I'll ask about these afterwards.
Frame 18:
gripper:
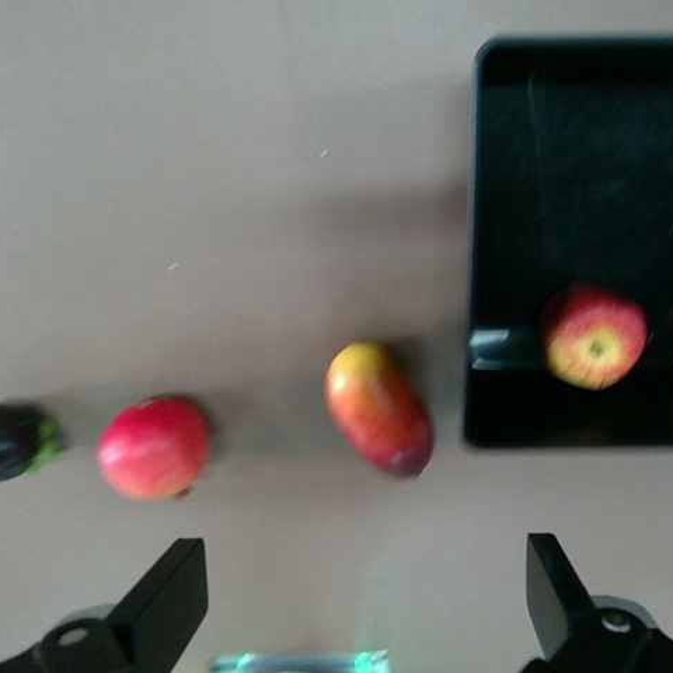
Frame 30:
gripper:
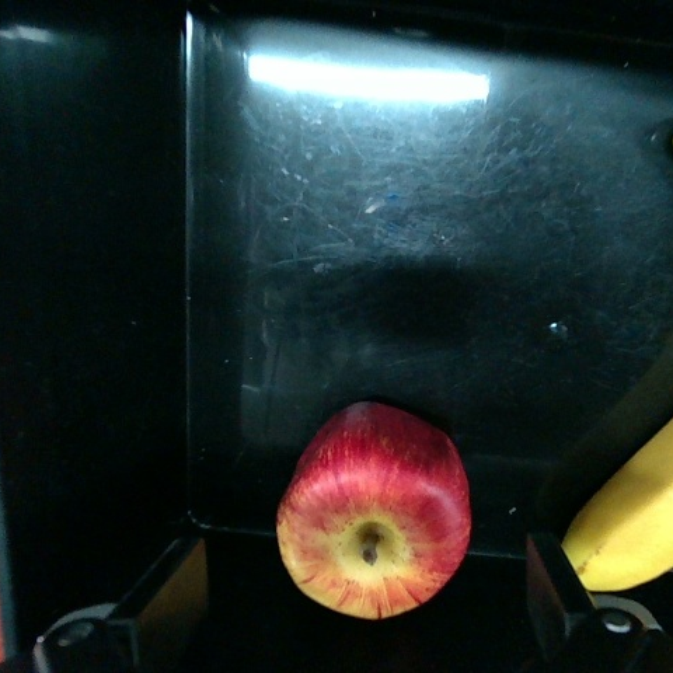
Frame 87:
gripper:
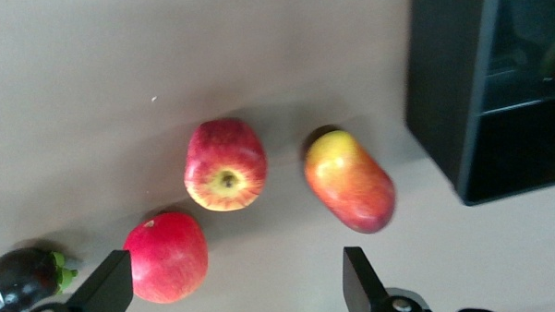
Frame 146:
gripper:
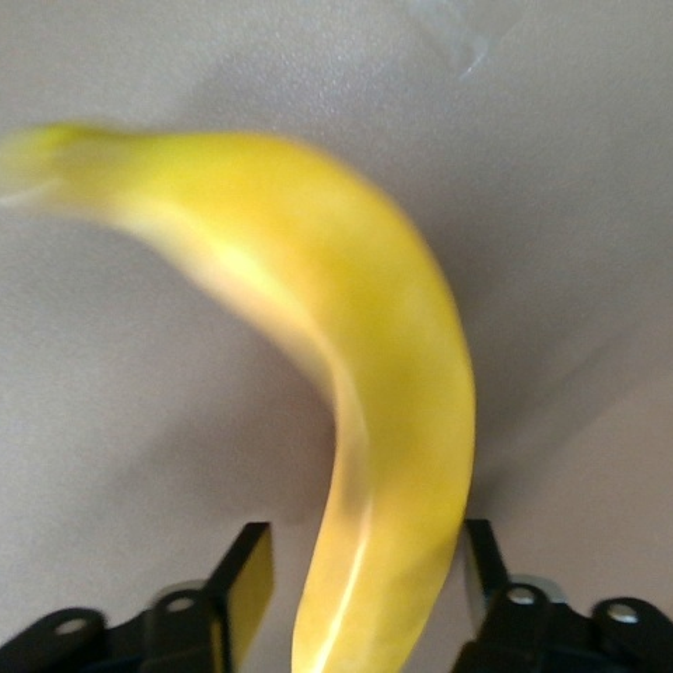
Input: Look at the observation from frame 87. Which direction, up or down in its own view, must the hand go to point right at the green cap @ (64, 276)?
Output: From the wrist cam's viewpoint, getting the tool on the green cap @ (64, 276) means going down.
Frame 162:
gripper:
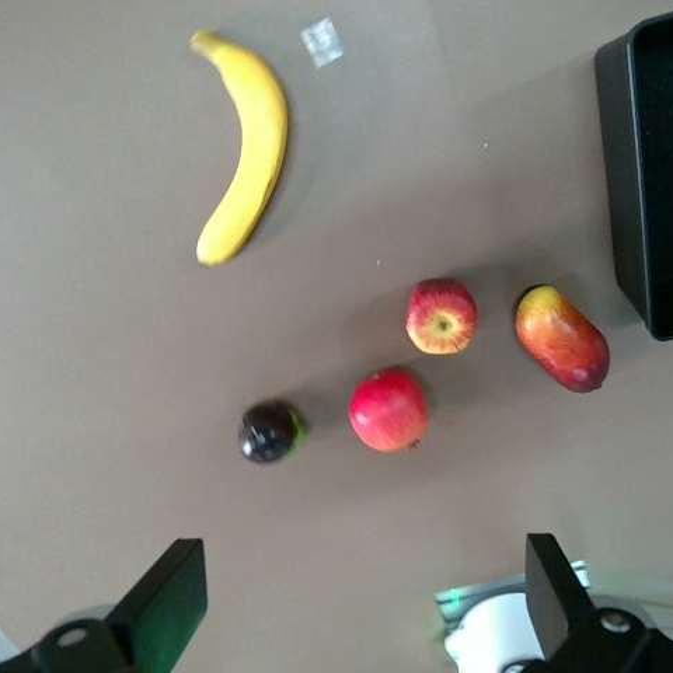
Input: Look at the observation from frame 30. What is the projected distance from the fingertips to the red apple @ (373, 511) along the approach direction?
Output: Moving straight along its axis, the tool tip reaches the level of the red apple @ (373, 511) after 9 millimeters.
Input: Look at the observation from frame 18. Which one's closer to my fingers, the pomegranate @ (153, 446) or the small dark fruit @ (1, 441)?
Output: Of the pomegranate @ (153, 446) and the small dark fruit @ (1, 441), the fingers are closer to the pomegranate.
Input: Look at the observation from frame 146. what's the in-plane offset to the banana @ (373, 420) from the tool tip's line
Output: Centering the claw on the banana @ (373, 420) means moving it 4 millimeters right and 48 millimeters up.
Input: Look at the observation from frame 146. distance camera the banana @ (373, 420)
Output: The camera sees the banana @ (373, 420) at a depth of 123 millimeters.
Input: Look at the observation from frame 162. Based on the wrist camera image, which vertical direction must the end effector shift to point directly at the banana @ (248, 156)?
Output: To face the banana @ (248, 156) head-on, the arm should shift in its camera frame up.
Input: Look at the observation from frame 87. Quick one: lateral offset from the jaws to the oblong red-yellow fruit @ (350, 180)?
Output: The left/right gap between the gripper fingers and the oblong red-yellow fruit @ (350, 180) measures 84 millimeters right.
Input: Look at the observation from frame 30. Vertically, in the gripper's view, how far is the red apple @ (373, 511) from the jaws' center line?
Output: The tool-frame vertical offset from the gripper line to the red apple @ (373, 511) comes out to 8 millimeters up.
